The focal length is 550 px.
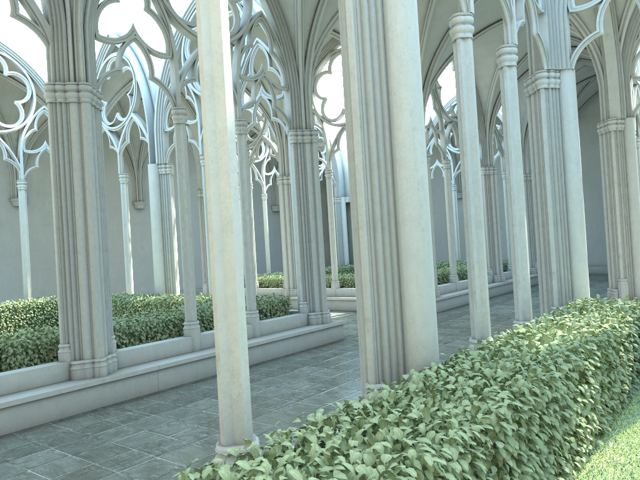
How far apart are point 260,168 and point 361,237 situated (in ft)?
79.6

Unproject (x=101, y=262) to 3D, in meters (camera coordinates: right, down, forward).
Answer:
(-2.81, 0.29, 7.14)

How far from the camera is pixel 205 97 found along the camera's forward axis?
2.93m

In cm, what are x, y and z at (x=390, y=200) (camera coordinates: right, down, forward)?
(52, -29, 407)

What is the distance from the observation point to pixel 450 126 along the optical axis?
16.1 meters

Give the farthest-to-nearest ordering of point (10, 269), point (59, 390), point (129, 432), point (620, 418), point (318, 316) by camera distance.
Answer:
point (10, 269) → point (318, 316) → point (59, 390) → point (129, 432) → point (620, 418)

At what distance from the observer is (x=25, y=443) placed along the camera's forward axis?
5644 millimetres

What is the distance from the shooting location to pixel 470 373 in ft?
12.4

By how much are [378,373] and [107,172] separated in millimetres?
19584

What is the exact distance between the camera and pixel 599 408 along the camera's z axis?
188 inches

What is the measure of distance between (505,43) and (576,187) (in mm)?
2334

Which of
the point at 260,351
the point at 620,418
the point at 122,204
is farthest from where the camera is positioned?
the point at 122,204

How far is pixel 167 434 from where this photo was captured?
18.5ft

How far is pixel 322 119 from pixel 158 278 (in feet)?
21.8

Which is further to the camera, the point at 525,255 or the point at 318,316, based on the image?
the point at 318,316

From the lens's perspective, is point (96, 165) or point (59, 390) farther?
point (96, 165)

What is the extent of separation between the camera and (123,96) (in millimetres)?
20015

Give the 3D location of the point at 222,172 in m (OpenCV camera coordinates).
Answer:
(-0.51, -0.36, 2.94)

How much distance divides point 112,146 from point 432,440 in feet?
45.9

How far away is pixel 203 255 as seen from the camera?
19396mm

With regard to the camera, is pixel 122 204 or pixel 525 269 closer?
pixel 525 269

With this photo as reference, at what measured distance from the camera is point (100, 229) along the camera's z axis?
7181mm

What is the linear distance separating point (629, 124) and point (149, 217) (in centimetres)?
1751
